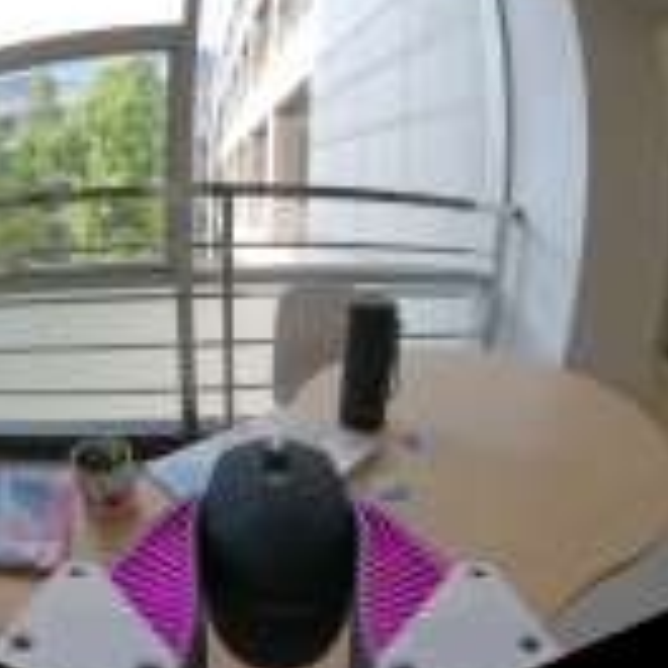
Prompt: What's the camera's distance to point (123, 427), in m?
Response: Estimated at 1.784 m.

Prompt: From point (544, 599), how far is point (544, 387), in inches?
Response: Straight line: 25.7 in.

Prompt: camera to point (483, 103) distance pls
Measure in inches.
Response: Roughly 81.1 in.

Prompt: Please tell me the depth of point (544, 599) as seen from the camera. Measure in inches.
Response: Depth: 15.0 in.

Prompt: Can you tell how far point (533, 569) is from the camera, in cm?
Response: Roughly 43.0 cm.

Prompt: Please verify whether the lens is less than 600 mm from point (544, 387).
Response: No.

